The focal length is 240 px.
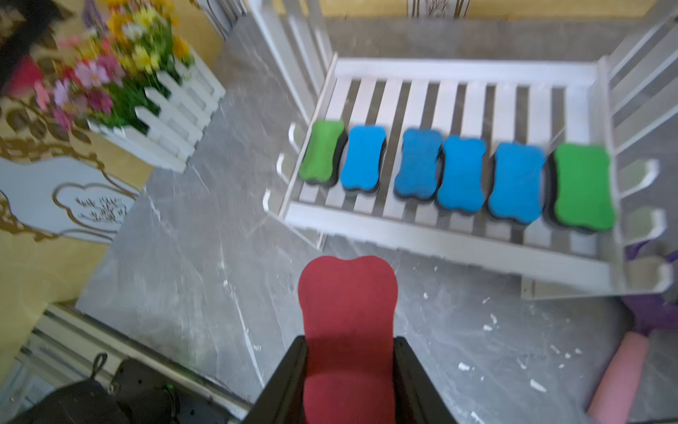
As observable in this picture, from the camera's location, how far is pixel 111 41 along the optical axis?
13.96 inches

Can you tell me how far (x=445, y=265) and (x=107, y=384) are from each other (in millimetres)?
535

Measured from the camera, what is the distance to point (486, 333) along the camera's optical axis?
0.302 meters

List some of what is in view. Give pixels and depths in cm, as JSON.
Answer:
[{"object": "green eraser", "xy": [322, 155], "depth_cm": 24.9}, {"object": "pink handle", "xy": [616, 375], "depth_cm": 25.5}]

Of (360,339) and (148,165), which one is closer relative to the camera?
(360,339)

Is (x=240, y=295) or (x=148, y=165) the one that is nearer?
(x=240, y=295)

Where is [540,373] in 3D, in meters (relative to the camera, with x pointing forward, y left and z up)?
(0.279, -0.228, -0.176)

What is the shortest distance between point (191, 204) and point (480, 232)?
479mm

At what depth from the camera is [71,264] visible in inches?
17.30

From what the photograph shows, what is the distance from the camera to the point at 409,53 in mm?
482

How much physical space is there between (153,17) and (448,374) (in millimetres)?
636

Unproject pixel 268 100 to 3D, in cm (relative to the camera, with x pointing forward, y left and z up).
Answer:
(50.3, 16.5, 22.2)

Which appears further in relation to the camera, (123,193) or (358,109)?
(123,193)

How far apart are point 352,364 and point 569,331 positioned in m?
0.344

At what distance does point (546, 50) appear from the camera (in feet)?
1.413

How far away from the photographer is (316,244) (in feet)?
1.191

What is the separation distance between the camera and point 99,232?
18.22 inches

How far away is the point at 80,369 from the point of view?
37.9cm
